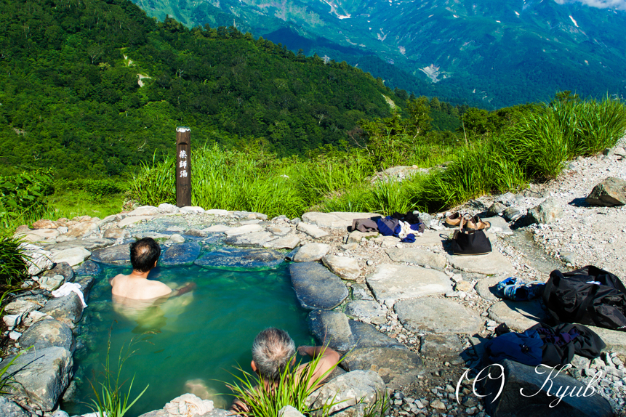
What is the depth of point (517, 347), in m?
2.182
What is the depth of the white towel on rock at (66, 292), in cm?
321.1
